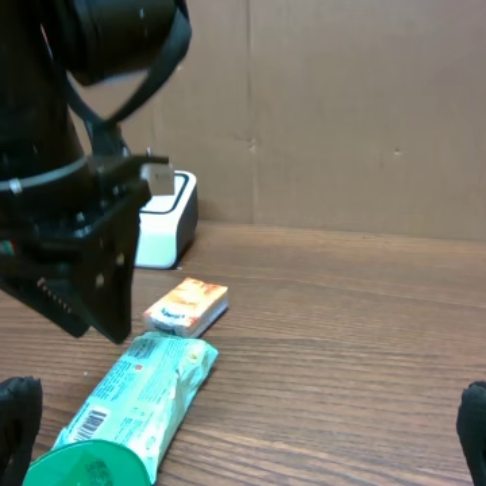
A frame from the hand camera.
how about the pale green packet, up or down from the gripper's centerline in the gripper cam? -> Down, in the image.
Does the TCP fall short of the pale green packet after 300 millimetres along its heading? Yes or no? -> No
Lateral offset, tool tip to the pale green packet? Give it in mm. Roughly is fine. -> It's 82 millimetres left.
